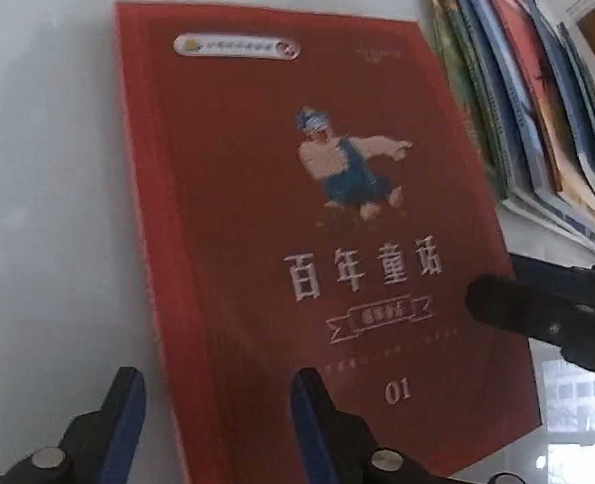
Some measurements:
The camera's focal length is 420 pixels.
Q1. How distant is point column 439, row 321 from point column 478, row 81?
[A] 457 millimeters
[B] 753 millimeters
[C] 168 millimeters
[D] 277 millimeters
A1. C

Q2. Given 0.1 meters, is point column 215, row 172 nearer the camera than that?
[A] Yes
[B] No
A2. B

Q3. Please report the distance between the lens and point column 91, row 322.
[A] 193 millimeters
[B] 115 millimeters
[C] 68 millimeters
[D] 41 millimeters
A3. B

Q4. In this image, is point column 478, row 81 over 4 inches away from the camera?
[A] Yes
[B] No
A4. A

